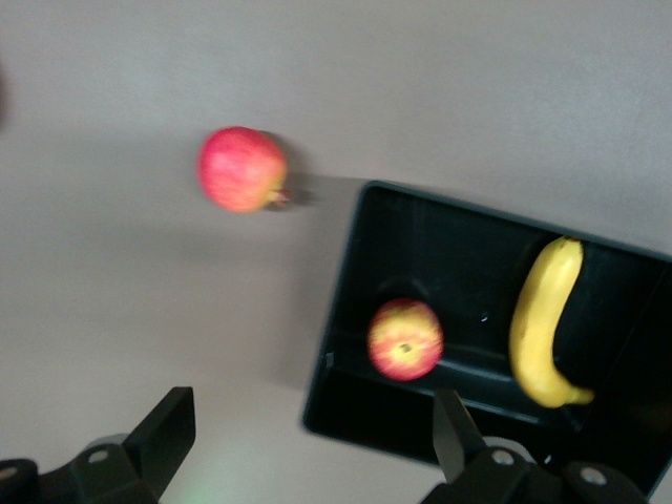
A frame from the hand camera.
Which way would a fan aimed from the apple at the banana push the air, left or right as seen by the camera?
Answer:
right
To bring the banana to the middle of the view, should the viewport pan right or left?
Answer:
right
